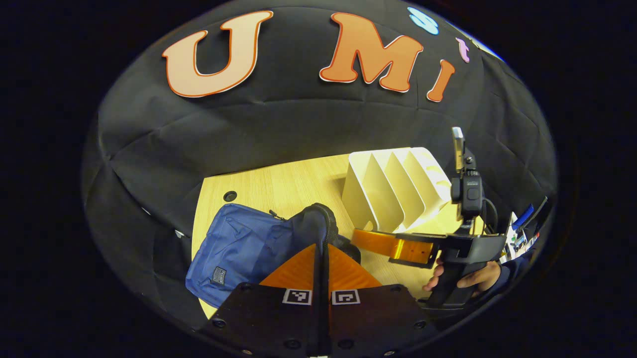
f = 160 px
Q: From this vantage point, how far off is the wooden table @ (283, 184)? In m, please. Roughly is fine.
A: 0.67 m
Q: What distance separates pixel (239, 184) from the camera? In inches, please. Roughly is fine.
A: 26 in
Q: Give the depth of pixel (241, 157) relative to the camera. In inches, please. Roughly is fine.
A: 23 in
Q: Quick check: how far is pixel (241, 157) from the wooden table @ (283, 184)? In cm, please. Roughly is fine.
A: 22 cm
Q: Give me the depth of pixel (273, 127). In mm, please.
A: 497 mm
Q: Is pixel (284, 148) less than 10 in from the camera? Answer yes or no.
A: no
